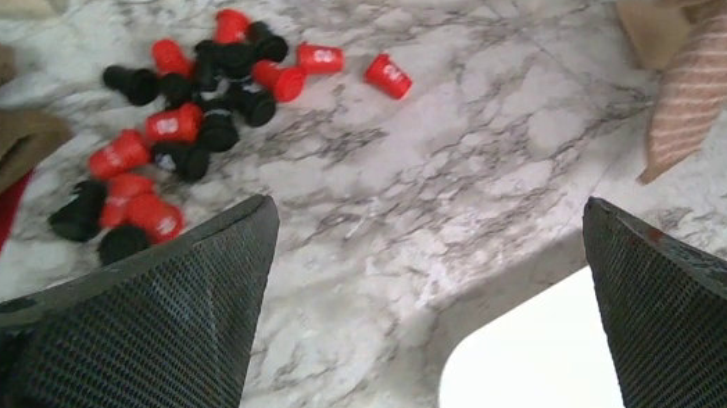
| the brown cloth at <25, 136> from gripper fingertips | 0.427 meters |
